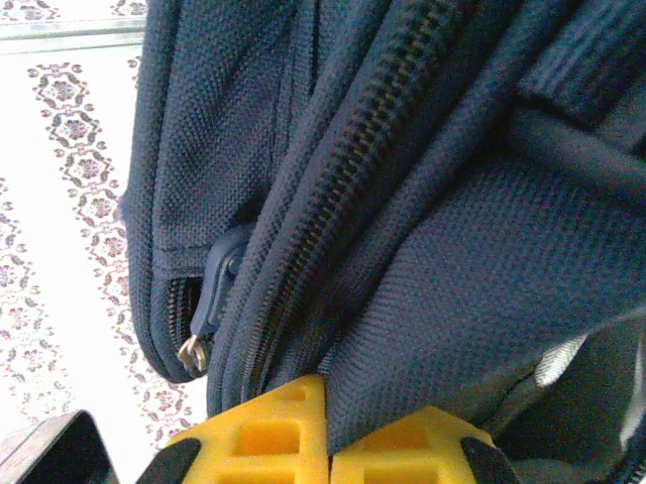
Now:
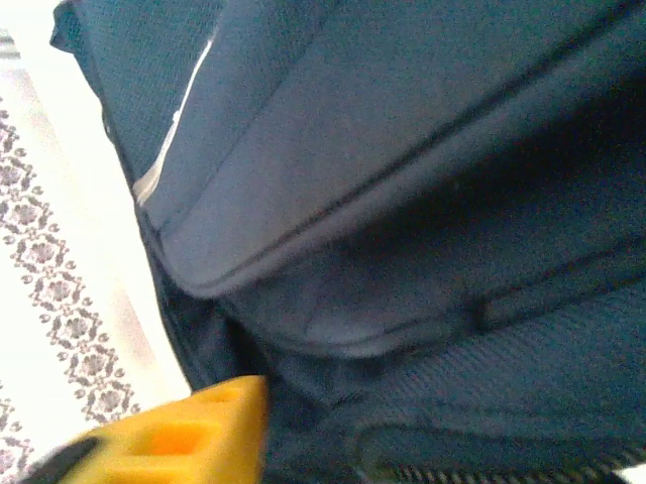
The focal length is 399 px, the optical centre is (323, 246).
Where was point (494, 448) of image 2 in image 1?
on the gripper
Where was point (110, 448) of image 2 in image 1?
on the gripper
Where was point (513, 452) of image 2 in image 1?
on the gripper
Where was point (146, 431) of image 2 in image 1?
on the gripper
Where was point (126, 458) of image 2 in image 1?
on the gripper
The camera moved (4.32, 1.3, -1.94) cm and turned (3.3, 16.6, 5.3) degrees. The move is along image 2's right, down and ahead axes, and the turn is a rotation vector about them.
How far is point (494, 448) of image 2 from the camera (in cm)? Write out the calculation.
In image 1: it moves with the camera, so can't triangulate
Depth ≈ 6.2 cm
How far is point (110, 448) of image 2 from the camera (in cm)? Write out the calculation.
In image 1: it moves with the camera, so can't triangulate
Depth ≈ 6.0 cm
